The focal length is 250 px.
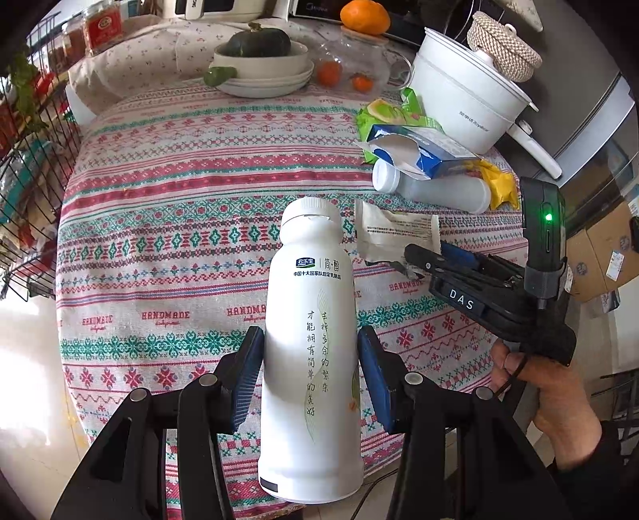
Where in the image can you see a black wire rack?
[28, 160]

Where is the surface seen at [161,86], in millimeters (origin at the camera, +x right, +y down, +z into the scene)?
(-267, -324, 277)

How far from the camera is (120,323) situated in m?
0.144

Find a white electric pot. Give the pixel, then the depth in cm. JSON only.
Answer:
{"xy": [463, 96], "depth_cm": 24.9}

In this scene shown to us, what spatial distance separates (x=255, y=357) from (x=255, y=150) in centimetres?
23.1

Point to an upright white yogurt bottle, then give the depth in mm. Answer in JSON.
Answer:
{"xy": [312, 340], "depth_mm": 97}

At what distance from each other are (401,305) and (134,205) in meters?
0.272

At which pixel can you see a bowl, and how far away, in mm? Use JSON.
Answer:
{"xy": [264, 68], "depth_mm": 240}

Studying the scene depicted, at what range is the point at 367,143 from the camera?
0.742ft

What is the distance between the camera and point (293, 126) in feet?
0.910

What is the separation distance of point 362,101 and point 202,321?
40.1 cm

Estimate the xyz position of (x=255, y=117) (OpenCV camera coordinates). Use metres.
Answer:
(-0.077, -0.203, 0.274)

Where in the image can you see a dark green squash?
[258,42]

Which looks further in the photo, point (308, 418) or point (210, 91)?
point (210, 91)

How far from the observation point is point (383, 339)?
190 millimetres

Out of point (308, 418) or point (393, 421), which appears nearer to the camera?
point (393, 421)

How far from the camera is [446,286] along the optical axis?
0.159 metres

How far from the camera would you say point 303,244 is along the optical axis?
116mm

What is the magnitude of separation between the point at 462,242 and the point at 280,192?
0.220 m

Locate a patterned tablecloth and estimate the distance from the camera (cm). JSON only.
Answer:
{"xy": [192, 200], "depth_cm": 20.3}

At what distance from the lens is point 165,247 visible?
18.2 centimetres

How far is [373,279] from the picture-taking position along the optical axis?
21.1 centimetres

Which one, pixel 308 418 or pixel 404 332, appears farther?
pixel 404 332
